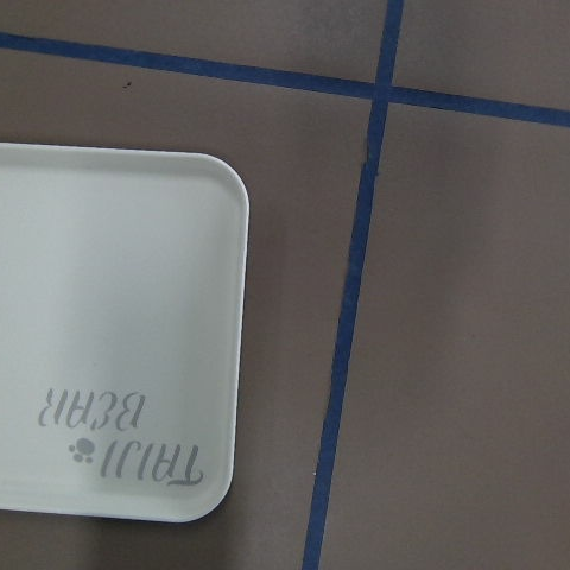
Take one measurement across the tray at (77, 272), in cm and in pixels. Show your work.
True span ≈ 22.6 cm
Edges: (62, 511), (82, 148)
Apparent span = √((82 − 62)² + (511 − 148)²) = 364 px
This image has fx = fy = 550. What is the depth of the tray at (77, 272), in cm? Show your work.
Depth = focal length × true span / apparent span = 550 × 22.6 / 364 = 34.1 cm
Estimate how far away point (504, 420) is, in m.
0.34
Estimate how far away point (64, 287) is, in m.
0.34
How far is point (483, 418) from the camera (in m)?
0.34
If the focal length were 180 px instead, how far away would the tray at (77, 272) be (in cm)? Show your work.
Depth = focal length × true span / apparent span = 180 × 22.6 / 364 = 11.2 cm
